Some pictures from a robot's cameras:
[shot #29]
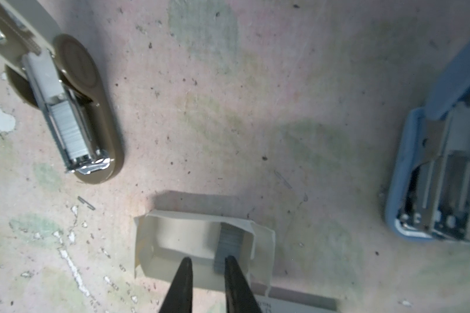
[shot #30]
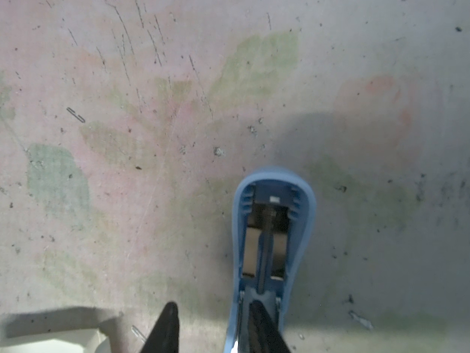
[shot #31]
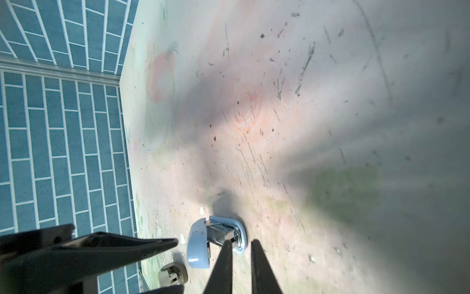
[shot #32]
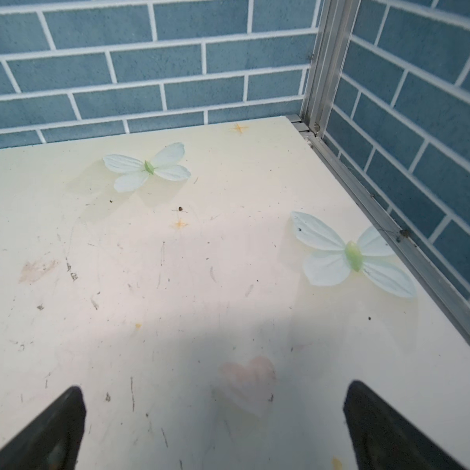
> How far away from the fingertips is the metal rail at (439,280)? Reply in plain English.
24.6 cm.
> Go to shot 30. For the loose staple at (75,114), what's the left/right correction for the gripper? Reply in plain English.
Just about 7.1 cm to the left.
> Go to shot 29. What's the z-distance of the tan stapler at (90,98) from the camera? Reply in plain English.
Roughly 9.7 cm from the viewpoint.
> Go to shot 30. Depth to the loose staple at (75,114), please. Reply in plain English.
It's about 13.6 cm away.
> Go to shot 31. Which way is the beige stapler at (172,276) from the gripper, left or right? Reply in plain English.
I'm going with left.
